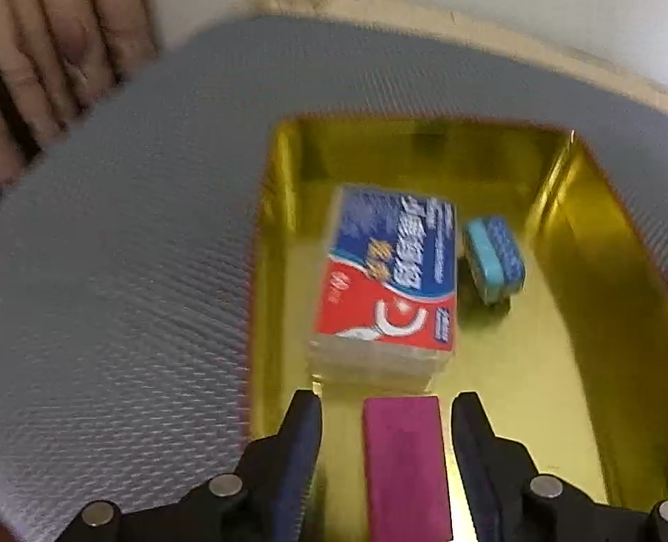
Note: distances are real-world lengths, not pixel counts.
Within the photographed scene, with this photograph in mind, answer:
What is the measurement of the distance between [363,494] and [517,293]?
133 mm

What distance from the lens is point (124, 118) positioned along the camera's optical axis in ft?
1.117

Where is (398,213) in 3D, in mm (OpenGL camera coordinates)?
(31, 28, -207)

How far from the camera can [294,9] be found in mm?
452

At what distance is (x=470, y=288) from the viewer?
0.224m

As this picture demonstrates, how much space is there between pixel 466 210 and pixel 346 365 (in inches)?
5.07

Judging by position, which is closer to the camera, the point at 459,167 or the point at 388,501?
the point at 388,501

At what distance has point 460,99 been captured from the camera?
0.339 m

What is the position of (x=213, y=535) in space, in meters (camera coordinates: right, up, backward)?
(-0.022, -0.044, -0.063)

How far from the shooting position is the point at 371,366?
0.593ft

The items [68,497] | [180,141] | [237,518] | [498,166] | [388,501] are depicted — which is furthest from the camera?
[180,141]

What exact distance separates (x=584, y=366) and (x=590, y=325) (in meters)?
0.024

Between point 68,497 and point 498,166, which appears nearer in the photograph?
point 68,497

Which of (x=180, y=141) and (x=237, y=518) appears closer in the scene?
(x=237, y=518)

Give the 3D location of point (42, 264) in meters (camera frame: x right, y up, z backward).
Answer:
(-0.200, 0.006, -0.251)

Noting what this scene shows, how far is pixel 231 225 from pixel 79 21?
530 mm

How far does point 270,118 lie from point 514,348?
243mm

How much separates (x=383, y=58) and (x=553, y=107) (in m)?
0.165

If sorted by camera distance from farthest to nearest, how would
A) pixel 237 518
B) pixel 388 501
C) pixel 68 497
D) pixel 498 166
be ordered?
pixel 498 166
pixel 68 497
pixel 388 501
pixel 237 518

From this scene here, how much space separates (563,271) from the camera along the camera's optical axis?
228mm

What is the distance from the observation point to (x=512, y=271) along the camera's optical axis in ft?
0.648

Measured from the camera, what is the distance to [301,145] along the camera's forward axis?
0.774ft

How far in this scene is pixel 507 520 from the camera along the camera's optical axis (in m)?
0.074
